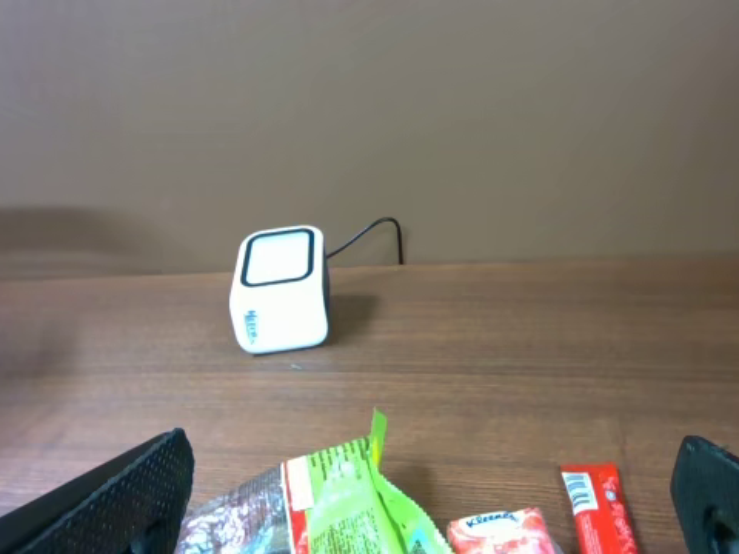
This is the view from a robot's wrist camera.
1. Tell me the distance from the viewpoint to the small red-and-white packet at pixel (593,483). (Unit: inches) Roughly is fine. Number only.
12
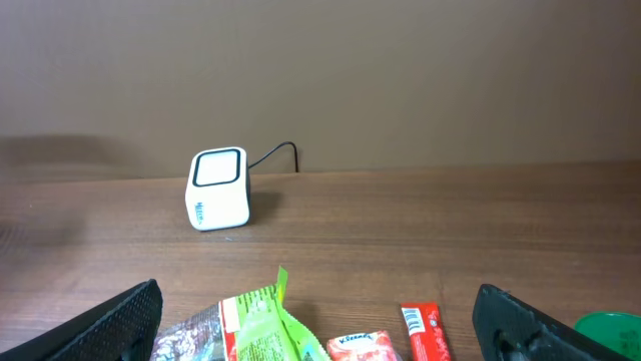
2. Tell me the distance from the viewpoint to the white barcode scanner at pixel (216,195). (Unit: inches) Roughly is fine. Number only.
19
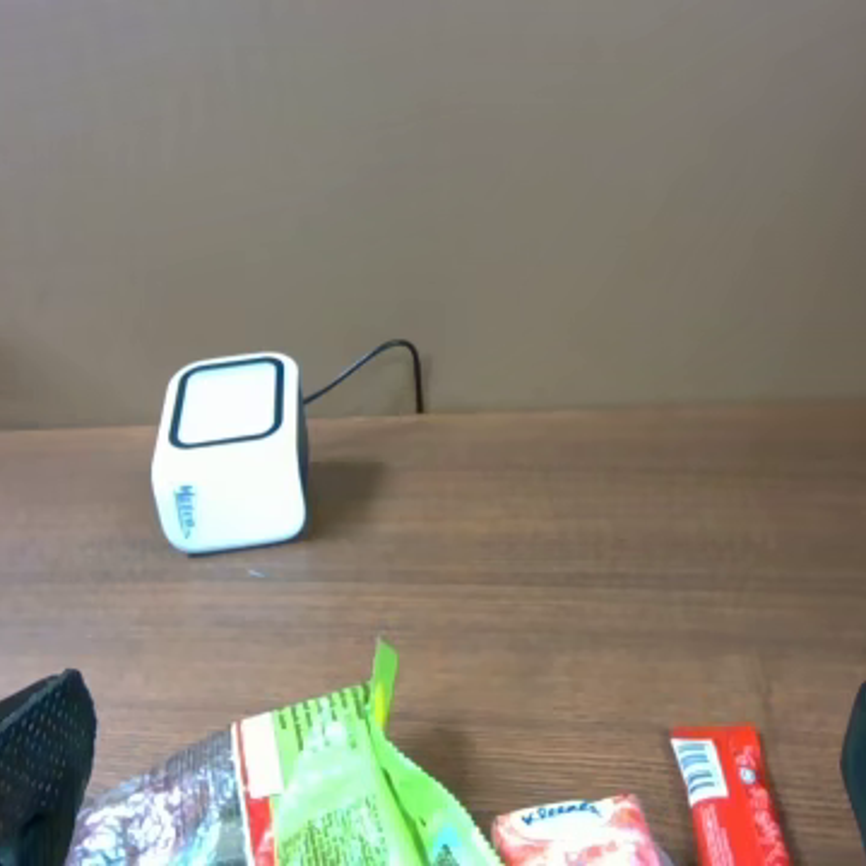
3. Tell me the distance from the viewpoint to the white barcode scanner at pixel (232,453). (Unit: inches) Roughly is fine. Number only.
19
